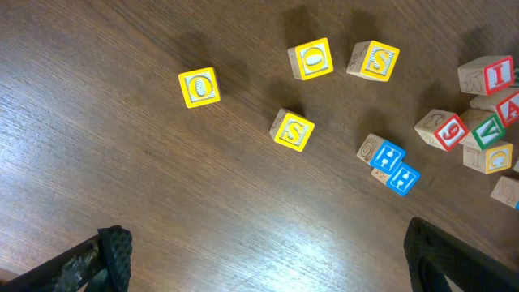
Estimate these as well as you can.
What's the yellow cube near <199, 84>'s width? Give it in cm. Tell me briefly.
The breadth of the yellow cube near <199, 84> is about 3.0 cm.
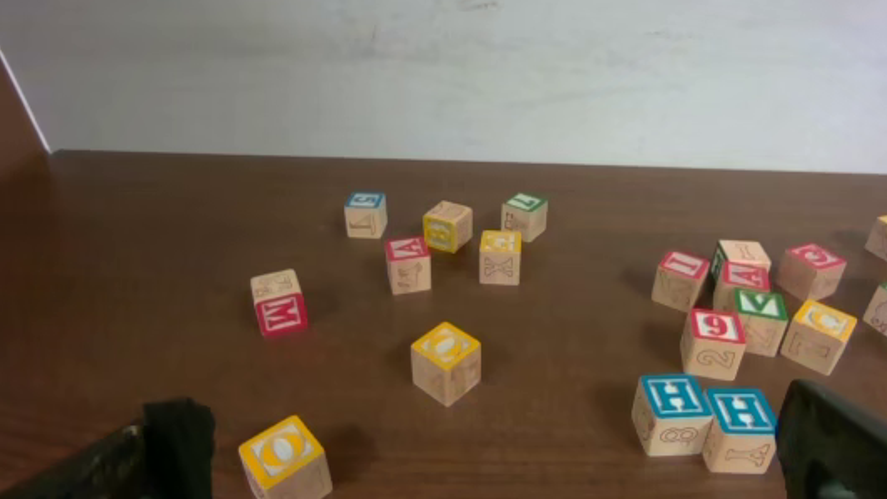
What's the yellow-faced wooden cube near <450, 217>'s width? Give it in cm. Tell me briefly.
The breadth of the yellow-faced wooden cube near <450, 217> is about 4.1 cm.
